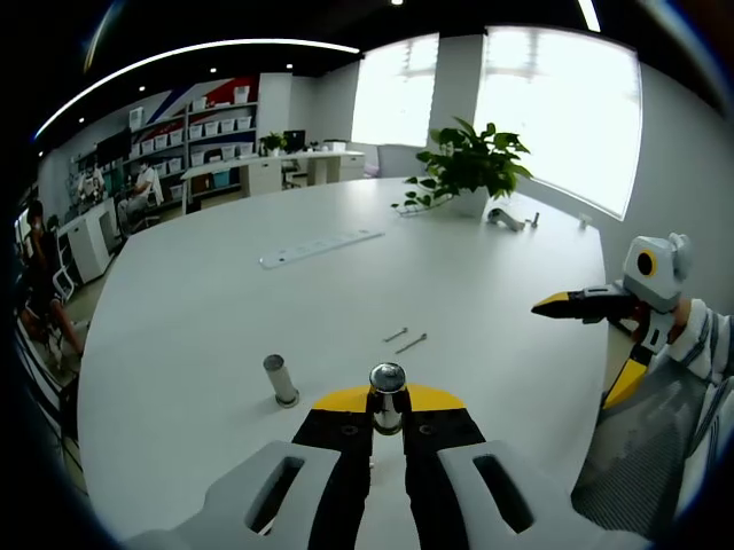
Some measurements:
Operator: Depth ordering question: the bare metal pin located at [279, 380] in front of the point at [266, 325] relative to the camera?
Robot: yes
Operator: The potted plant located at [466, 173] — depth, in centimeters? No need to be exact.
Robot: approx. 73 centimeters
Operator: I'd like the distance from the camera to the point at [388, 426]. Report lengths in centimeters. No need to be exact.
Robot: approx. 11 centimeters
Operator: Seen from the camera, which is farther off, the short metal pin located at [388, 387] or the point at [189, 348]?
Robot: the point at [189, 348]
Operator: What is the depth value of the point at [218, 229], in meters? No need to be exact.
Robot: approx. 0.57 meters
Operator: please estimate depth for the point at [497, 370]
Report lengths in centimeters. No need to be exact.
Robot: approx. 28 centimeters
